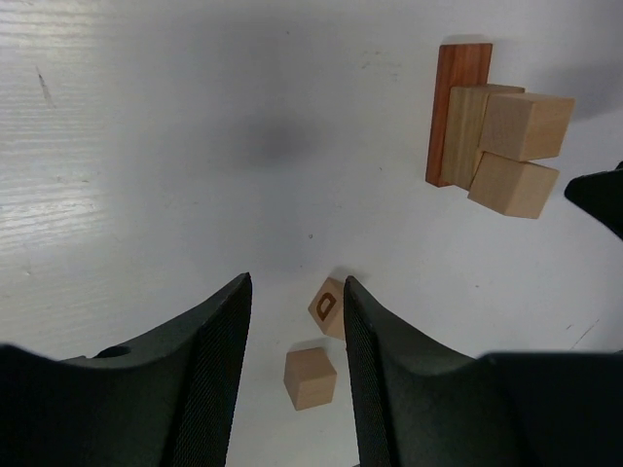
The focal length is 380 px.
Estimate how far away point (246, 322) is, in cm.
13.3
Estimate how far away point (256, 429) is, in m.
0.315
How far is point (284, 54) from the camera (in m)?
0.201
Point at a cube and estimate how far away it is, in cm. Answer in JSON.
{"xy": [516, 189], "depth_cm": 20.3}
